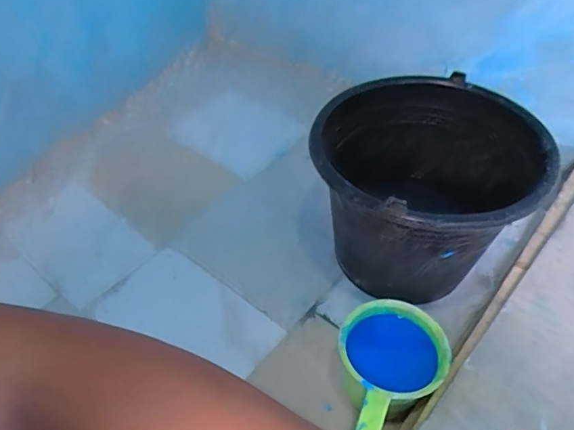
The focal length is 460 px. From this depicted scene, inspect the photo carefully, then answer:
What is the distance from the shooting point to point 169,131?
3.352 feet

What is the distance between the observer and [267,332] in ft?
2.346

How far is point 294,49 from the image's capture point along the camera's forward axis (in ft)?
3.755

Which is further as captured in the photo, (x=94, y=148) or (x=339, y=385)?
(x=94, y=148)

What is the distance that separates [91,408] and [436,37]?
0.926 m

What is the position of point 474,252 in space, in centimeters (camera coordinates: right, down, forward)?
(25.3, 5.2, 62.8)

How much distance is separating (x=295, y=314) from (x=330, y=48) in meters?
0.650

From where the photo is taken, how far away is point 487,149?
2.436 ft

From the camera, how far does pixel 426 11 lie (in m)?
0.918

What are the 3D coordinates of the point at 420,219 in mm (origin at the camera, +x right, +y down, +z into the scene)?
(156, 6, 540)

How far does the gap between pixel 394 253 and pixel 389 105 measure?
254mm

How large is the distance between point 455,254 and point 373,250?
4.23 inches

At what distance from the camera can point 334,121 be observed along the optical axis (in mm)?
711

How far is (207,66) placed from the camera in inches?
46.47

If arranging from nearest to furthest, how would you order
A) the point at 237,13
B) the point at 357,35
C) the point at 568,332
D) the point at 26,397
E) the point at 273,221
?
1. the point at 26,397
2. the point at 568,332
3. the point at 273,221
4. the point at 357,35
5. the point at 237,13

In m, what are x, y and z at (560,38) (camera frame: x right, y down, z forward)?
(0.461, -0.298, 0.808)

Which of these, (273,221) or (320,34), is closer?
(273,221)

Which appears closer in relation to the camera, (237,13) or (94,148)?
(94,148)

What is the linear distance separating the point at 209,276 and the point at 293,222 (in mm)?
199

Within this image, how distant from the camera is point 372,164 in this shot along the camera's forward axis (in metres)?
0.762

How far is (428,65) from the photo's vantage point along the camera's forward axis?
97.0 centimetres

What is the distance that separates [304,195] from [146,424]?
699mm

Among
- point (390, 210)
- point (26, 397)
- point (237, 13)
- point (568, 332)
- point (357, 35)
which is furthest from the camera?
point (237, 13)
